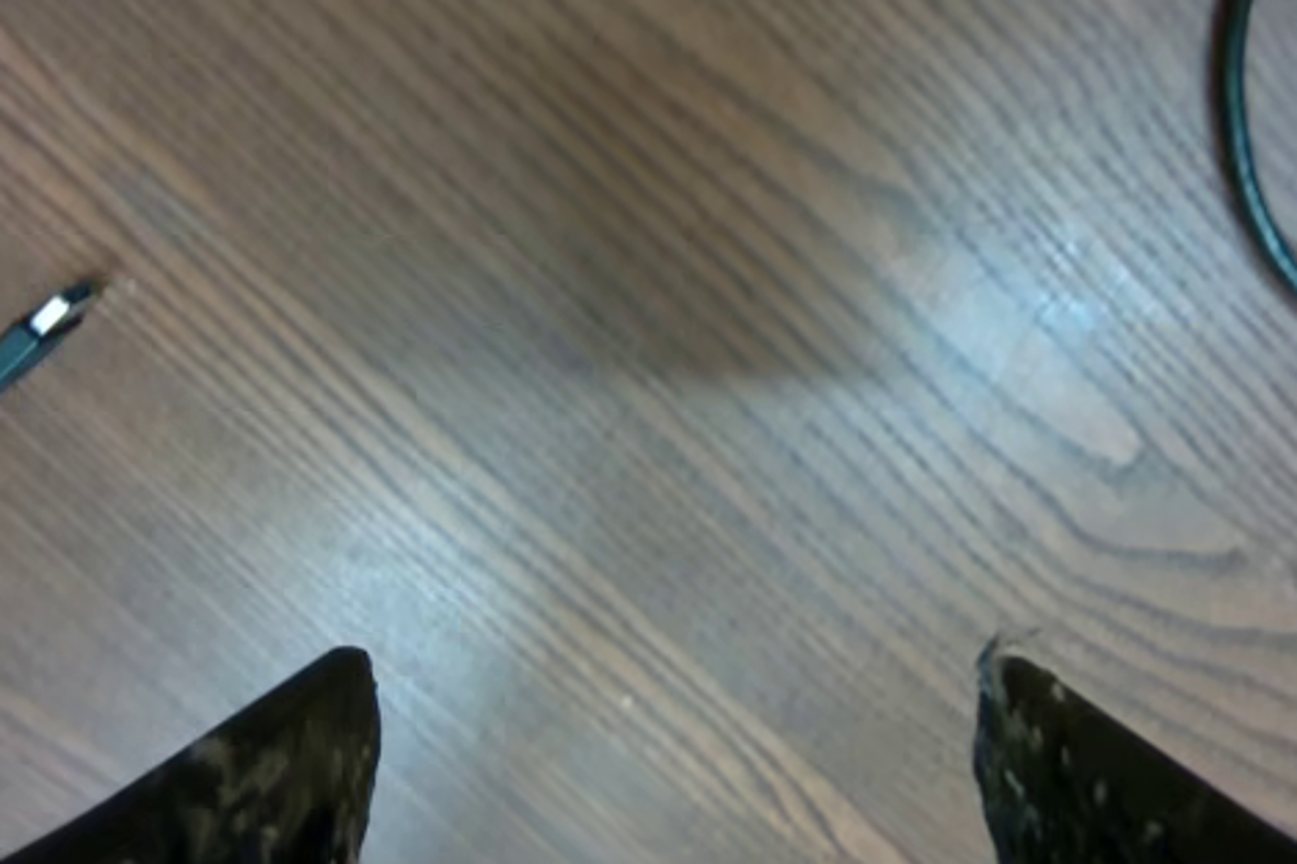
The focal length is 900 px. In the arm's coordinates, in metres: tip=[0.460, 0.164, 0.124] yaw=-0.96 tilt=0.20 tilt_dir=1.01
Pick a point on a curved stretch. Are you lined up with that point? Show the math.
Curved stretch: pixel (1276, 249)
Where the gripper would land: (724, 376)
Offset right in the picture ≈ 0.122 m
Offset up in the picture ≈ 0.034 m
Picture right, in the arm's axes = (cos(yaw), sin(yaw)) = (cos(-0.96), sin(-0.96)) = (0.574, -0.819)
Picture up, in the arm's axes = (-sin(yaw), cos(yaw)) = (0.819, 0.574)
Move = offset right × picture right + offset up × picture up = 0.122 × (0.574, -0.819) + 0.034 × (0.819, 0.574) = (0.098, -0.080) m
Target = tip + move = (0.460, 0.164) + (0.098, -0.080) = (0.558, 0.084) m
Length of the move = √(0.098² + (-0.080)²) = 0.127 m
Lined up (within 0.02 m)? 0.127 ≥ 0.02, so no
